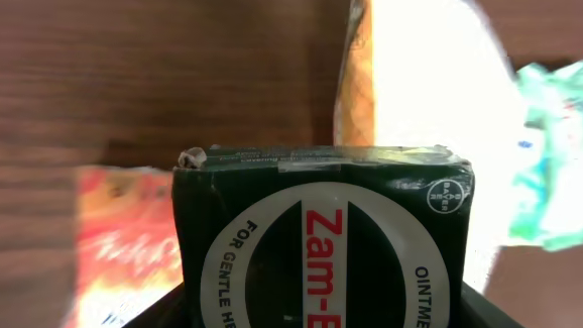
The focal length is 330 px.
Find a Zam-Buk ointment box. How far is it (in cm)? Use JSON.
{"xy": [324, 243], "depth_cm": 6.7}
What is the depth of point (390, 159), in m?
0.07
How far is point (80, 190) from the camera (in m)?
0.13
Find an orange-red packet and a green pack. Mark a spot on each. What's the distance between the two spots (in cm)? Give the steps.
Orange-red packet: pixel (118, 248), depth ≈ 12.8 cm
Green pack: pixel (561, 152), depth ≈ 20.0 cm
Gap across the image ≈ 23.3 cm
Depth gap = 20.0 - 12.8 = 7.2 cm
Distance = √(gap across the image² + depth gap²) = √(23.3² + 7.2²) = 24.4 cm
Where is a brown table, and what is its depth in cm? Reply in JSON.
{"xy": [142, 74], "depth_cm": 16.4}
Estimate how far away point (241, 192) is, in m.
0.06
